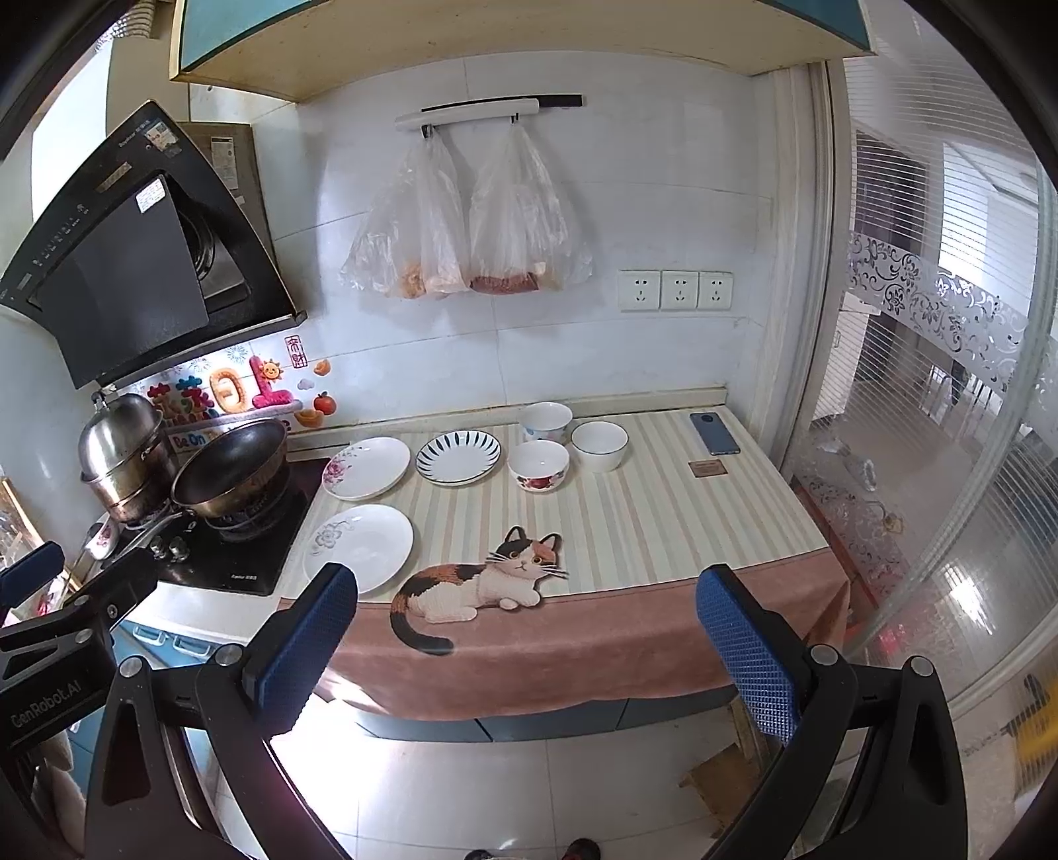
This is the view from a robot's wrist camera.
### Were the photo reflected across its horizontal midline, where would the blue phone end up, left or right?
right

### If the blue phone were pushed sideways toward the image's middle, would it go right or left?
left

